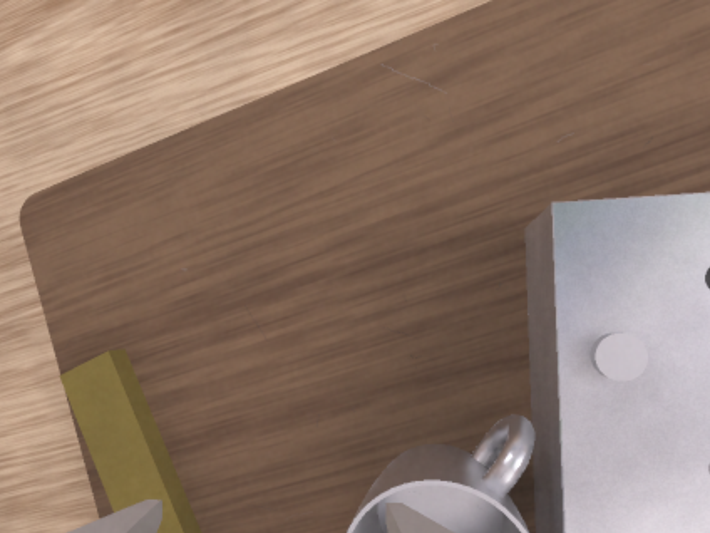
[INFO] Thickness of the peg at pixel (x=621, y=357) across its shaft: 17 millimetres
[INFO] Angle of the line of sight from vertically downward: 9°
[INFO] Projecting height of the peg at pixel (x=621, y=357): 7 millimetres
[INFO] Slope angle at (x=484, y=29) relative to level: 0°
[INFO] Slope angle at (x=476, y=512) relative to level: 0°
